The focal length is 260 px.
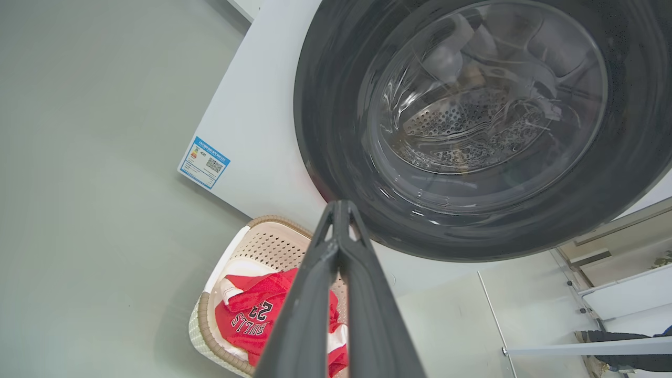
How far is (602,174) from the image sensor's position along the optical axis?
0.34 m

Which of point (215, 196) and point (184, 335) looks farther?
point (215, 196)

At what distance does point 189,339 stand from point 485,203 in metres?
0.54

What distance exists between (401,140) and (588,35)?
0.780ft

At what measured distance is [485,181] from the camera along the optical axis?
432mm

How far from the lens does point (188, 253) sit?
0.47m

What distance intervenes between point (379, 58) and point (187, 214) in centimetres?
44.8

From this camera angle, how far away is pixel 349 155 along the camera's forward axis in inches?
15.48

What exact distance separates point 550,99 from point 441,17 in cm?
18.7

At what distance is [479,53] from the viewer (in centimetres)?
31.6

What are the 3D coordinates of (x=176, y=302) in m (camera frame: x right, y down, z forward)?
(-0.269, 0.173, 0.422)

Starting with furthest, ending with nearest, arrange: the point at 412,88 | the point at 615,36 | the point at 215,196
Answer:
1. the point at 215,196
2. the point at 412,88
3. the point at 615,36

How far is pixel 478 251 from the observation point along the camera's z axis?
0.46 m

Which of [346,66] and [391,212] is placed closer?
[346,66]

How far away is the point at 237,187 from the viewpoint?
49.7 centimetres

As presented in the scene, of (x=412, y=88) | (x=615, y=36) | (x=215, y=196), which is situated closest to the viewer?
(x=615, y=36)

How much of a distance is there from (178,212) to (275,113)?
0.961 feet

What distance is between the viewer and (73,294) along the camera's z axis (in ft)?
1.11

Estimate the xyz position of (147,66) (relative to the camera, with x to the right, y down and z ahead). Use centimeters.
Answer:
(-45.6, -32.1, 59.9)

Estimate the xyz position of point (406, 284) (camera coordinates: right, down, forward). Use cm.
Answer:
(17.2, 20.9, 63.3)

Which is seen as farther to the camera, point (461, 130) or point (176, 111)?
point (176, 111)

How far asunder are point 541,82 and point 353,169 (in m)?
0.27

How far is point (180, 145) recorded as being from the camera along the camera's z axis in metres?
0.56
